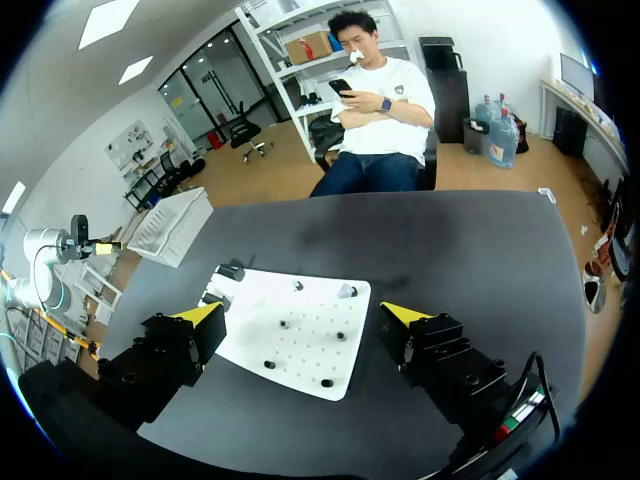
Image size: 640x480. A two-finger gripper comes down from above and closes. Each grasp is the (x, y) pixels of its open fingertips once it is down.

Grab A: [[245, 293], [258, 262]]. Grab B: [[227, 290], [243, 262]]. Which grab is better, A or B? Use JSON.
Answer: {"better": "B", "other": "misses"}

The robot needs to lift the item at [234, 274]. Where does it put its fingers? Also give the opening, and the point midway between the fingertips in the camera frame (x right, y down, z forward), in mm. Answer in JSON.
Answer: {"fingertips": [[227, 285], [238, 265]], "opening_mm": 43, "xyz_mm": [-136, 77, 363]}

